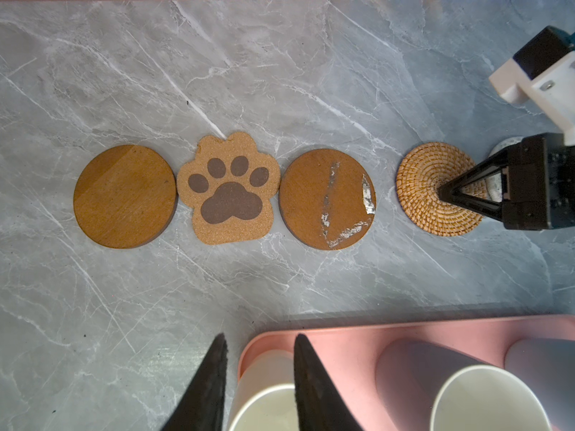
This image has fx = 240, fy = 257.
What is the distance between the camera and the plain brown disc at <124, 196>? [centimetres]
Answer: 24.5 cm, roughly.
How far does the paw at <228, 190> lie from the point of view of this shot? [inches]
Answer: About 10.5 in from the camera.
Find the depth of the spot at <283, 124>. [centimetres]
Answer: The depth is 29.8 cm.
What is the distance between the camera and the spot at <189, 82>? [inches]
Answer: Looks like 11.4 in.
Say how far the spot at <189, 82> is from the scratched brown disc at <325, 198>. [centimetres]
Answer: Estimated: 21.5 cm.
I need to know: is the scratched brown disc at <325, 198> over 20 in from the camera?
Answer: no
